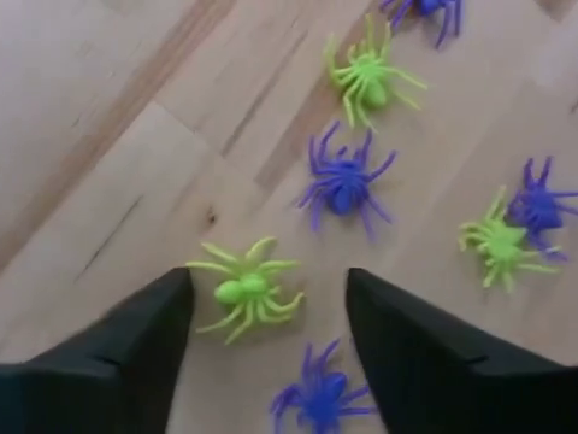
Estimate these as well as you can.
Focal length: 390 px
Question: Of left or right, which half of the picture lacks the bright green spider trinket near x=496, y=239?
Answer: Left

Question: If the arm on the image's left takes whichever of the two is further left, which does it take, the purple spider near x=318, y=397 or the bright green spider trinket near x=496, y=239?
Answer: The purple spider

